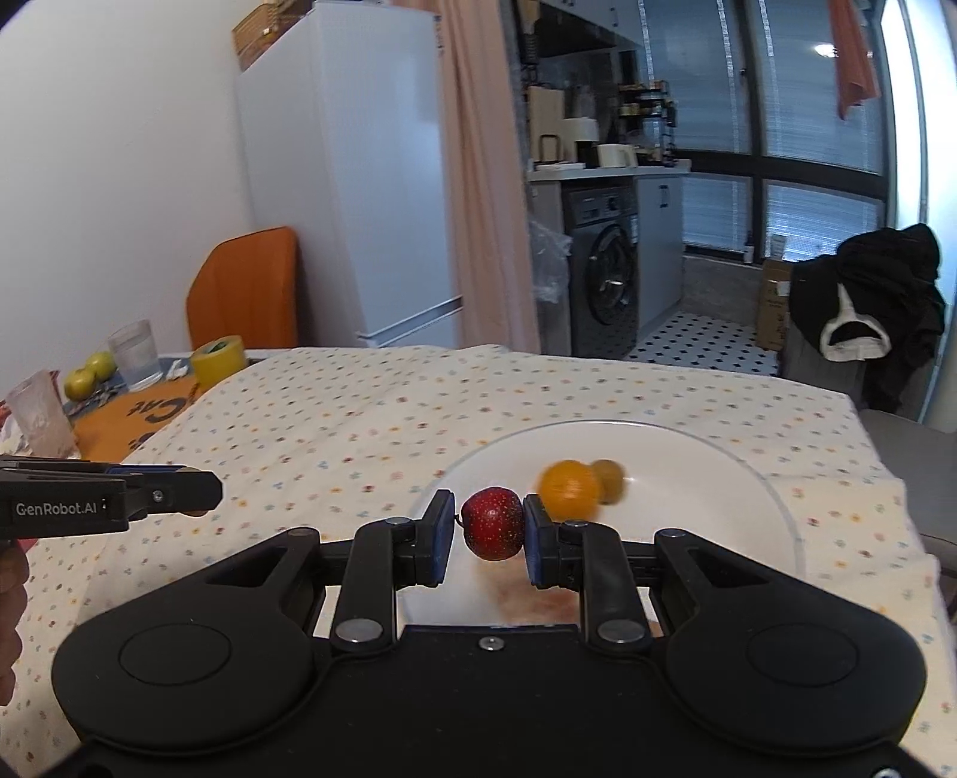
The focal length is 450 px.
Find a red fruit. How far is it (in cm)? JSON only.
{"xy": [493, 522], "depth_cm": 12.4}
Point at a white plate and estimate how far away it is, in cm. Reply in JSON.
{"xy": [686, 482], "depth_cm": 25.8}
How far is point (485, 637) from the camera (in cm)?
5.7
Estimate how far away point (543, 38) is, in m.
1.53
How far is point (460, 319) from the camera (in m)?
1.29
